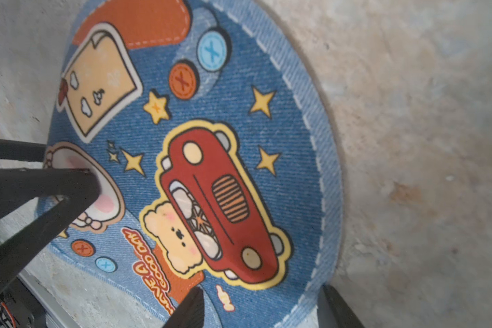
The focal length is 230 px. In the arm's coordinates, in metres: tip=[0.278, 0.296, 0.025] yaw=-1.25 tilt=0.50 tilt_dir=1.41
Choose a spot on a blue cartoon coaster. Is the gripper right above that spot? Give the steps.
Blue cartoon coaster: pixel (189, 114)
Going straight down, the gripper lands at: (273, 277)
Gap right in the picture: about -0.037 m
Gap up in the picture: about 0.067 m
Picture right, in the arm's axes = (cos(yaw), sin(yaw)) = (cos(-1.25), sin(-1.25)) = (0.315, -0.949)
Picture up, in the arm's axes = (-sin(yaw), cos(yaw)) = (0.949, 0.315)
Move = gap right * picture right + gap up * picture up = -0.037 * (0.315, -0.949) + 0.067 * (0.949, 0.315) = (0.052, 0.056) m
Goal = tip + move = (0.278, 0.296) + (0.052, 0.056) = (0.330, 0.352) m
Distance to move = sqrt(0.052^2 + 0.056^2) = 0.076 m
Lined up (within 0.02 m)? 0.076 >= 0.02, so no
